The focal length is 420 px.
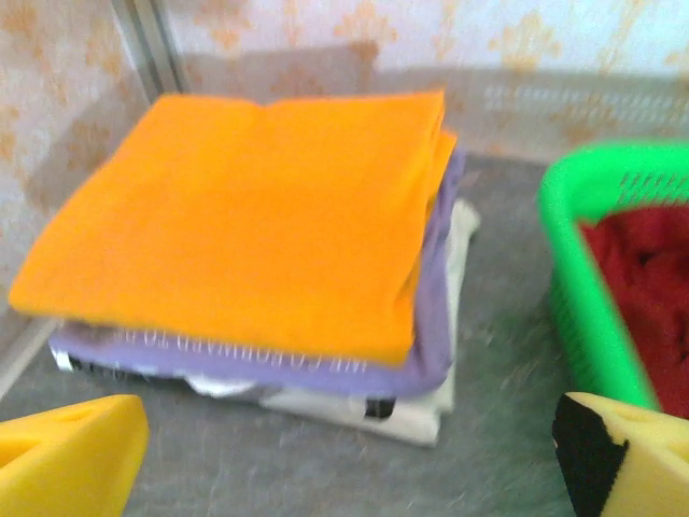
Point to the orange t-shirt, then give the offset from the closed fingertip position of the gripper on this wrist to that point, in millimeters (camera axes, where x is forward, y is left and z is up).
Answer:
[249, 215], offset (148, 53, 60)

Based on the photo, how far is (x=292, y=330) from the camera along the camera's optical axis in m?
0.192

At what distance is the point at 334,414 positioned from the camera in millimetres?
241

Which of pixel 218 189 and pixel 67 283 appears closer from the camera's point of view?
pixel 67 283

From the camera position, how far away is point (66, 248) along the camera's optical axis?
9.66 inches

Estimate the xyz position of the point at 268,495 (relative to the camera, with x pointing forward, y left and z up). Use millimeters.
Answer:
(228, 38, -128)

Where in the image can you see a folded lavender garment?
[433, 324]

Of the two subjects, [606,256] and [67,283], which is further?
[606,256]

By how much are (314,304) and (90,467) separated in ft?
0.403

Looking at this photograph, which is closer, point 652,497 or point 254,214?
point 652,497

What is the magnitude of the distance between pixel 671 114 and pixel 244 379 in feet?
1.399

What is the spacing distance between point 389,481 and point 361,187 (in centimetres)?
16.5

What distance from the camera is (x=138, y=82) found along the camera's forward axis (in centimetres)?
43.7

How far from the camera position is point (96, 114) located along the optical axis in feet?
1.278

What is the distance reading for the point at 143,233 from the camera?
0.244 meters

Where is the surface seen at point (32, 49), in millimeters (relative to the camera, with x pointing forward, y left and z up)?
(320, 233, 160)

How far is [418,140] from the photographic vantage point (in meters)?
0.264

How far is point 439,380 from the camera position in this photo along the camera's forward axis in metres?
0.217

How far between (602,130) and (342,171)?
0.296 m
